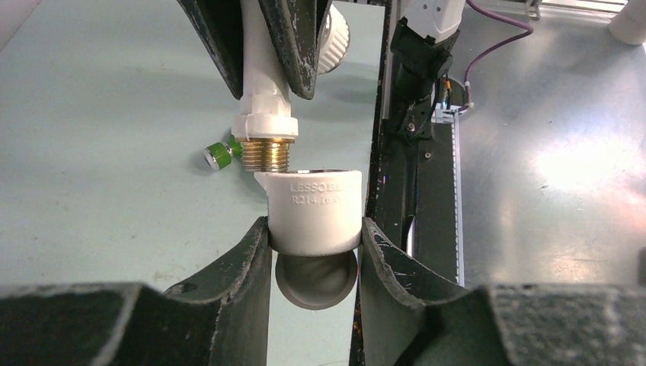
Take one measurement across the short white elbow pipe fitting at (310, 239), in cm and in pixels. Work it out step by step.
True size ~ 5.3 cm
Edge pixels: (309, 171), (312, 309)
Apparent size = sqrt((312 - 309)**2 + (309 - 171)**2) = 138 px
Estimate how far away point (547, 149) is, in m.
0.542
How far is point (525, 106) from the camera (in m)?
0.580
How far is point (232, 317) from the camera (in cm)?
6.4
